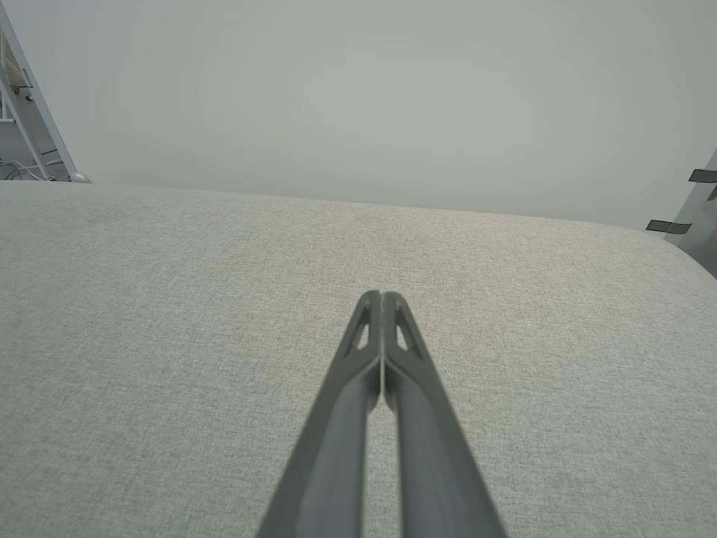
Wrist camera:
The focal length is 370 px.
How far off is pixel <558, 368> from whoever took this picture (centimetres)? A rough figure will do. Depth: 26 centimetres.
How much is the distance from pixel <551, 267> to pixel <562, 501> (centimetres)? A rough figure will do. My estimate is 23 centimetres.
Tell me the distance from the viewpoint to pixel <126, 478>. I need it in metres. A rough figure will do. 0.20 metres or so.
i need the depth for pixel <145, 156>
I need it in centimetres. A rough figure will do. It's 74 centimetres away.
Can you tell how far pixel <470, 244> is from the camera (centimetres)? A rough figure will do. About 39 centimetres from the camera.
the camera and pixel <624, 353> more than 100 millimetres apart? Yes.
